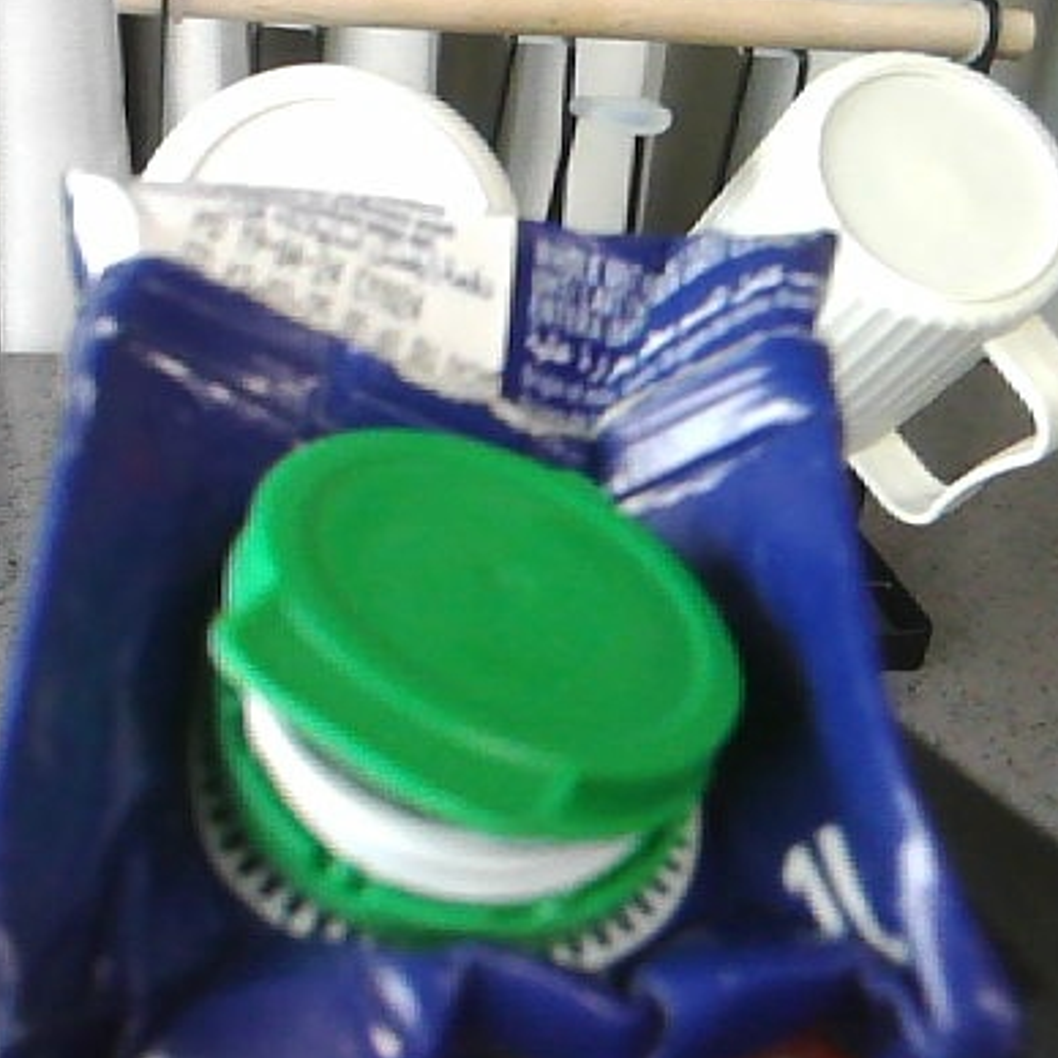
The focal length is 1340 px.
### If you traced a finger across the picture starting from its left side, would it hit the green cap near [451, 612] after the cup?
no

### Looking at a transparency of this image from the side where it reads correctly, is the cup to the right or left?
right

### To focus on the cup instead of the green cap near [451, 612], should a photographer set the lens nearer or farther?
farther

